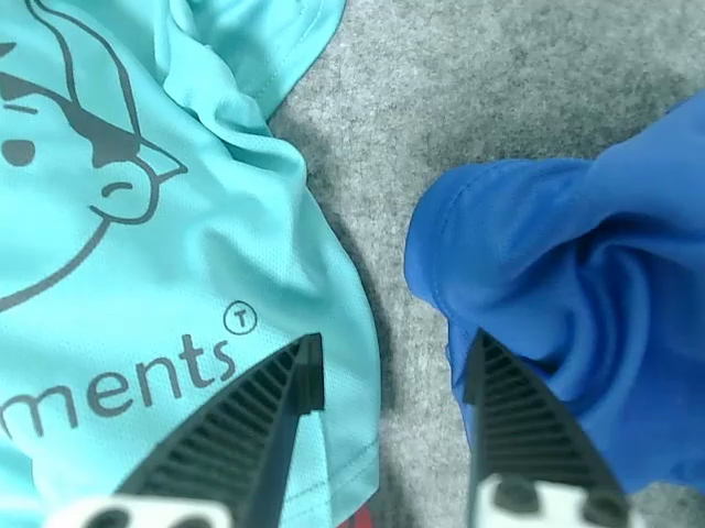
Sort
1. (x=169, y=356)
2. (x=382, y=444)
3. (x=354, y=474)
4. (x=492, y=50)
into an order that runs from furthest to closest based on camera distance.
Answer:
(x=382, y=444), (x=492, y=50), (x=354, y=474), (x=169, y=356)

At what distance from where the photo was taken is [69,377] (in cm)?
13.9

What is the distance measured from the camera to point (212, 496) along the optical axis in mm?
80

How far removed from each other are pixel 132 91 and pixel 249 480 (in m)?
0.150

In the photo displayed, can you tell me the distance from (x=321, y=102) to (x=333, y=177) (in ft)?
0.101

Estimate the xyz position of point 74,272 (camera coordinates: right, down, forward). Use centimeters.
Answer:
(-8.0, 0.2, 14.4)

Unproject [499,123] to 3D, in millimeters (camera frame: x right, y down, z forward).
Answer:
(60, -57, 201)

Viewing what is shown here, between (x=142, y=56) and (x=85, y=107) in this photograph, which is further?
(x=142, y=56)

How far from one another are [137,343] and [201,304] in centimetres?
2.1

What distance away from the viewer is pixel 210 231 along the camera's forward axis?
0.544 ft

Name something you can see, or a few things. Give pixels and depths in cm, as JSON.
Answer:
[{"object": "teal printed shirt", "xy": [133, 253], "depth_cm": 15.2}]

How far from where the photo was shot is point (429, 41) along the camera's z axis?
7.83 inches

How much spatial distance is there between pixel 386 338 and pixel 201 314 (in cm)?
9.0

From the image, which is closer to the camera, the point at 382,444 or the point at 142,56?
the point at 142,56

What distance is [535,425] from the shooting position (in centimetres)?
9.2

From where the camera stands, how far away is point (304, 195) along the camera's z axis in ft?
0.643

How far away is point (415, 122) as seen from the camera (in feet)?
0.668

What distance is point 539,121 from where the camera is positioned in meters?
0.199
